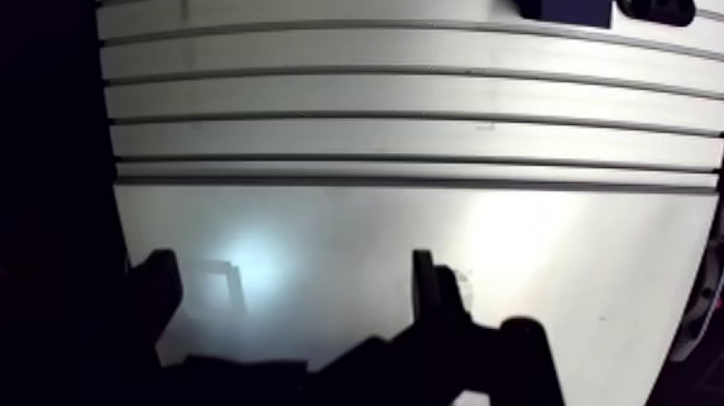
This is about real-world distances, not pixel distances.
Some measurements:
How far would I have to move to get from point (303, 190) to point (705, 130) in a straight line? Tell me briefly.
roughly 0.512 m

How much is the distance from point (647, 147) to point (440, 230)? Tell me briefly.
The distance is about 0.278 m.

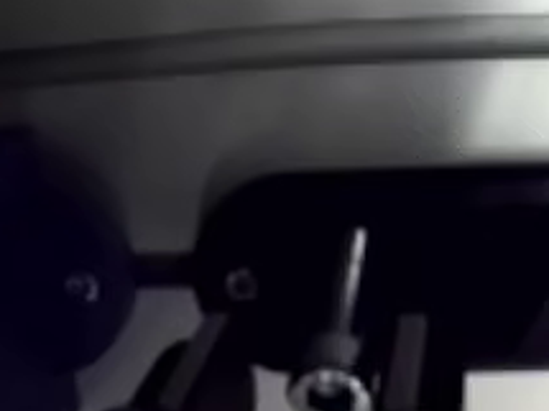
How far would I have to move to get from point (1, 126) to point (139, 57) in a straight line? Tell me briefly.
roughly 0.038 m

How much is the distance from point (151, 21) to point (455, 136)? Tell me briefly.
The distance is about 0.072 m.

